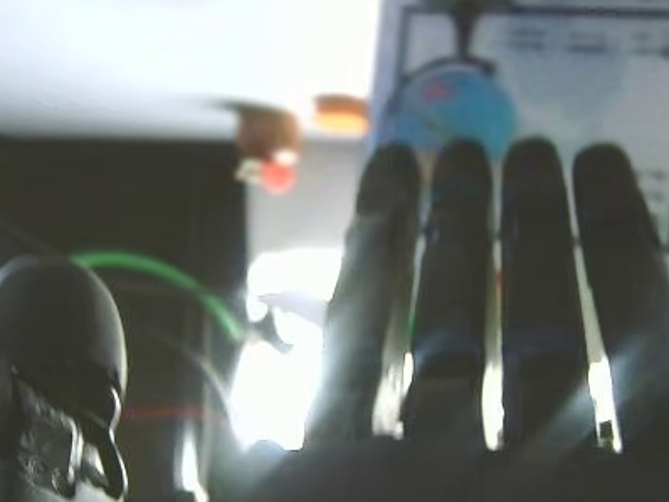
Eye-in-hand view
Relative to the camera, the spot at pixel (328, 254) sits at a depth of 754mm.
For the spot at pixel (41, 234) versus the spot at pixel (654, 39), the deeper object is the spot at pixel (41, 234).
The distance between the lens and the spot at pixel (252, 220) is 785mm.
